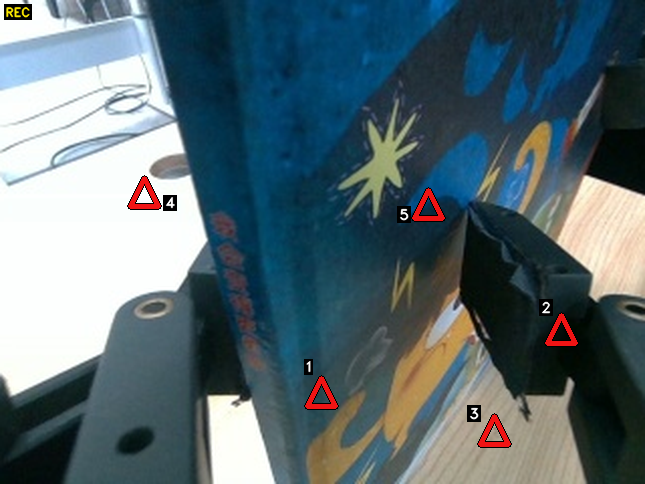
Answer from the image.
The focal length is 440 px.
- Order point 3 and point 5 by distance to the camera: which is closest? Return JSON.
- {"value": "point 5"}
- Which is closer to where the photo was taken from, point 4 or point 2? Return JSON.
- {"value": "point 2"}
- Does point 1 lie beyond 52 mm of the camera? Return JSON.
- {"value": true}
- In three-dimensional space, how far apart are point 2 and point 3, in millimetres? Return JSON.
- {"value_mm": 176}
